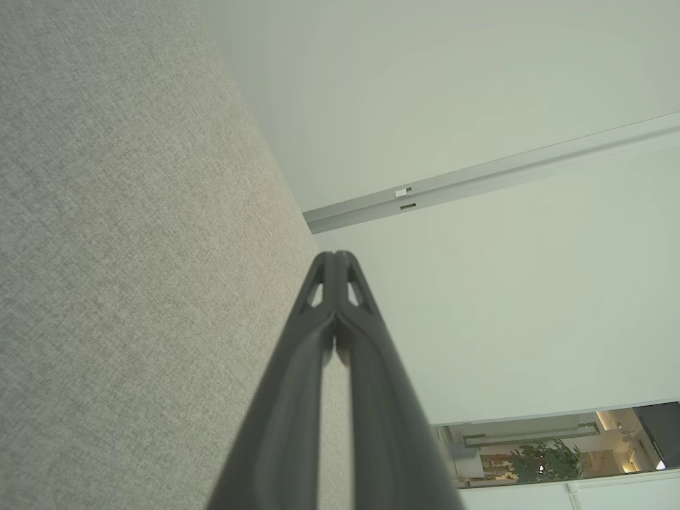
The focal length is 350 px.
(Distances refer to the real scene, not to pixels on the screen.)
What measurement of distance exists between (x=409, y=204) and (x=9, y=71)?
0.72m

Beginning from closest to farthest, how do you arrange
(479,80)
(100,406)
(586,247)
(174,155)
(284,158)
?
(100,406), (174,155), (479,80), (284,158), (586,247)

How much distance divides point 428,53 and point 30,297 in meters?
0.66

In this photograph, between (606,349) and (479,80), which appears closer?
(479,80)

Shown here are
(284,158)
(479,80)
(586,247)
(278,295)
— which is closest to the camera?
(278,295)

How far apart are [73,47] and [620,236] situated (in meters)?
1.02

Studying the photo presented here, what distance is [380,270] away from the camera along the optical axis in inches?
35.96

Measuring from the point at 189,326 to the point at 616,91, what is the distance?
78.8 cm

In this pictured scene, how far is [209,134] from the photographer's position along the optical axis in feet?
0.88

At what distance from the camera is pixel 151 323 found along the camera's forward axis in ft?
0.59

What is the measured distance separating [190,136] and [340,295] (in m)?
0.22

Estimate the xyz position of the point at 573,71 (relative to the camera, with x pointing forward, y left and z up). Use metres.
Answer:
(0.595, -0.409, 0.320)

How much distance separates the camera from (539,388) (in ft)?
3.88

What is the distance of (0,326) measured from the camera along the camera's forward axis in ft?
0.39

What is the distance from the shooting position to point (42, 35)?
0.15m

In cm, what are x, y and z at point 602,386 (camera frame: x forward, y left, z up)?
(115.4, -86.2, -43.1)

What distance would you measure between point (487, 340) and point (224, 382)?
996mm

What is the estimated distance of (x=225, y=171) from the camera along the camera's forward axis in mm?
280

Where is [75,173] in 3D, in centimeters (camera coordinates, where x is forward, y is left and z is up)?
(15.4, 12.5, 3.8)

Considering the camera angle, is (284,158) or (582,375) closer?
(284,158)

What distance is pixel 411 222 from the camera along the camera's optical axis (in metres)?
0.82

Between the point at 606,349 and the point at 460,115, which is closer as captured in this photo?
the point at 460,115

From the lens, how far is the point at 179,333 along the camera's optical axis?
0.647 ft
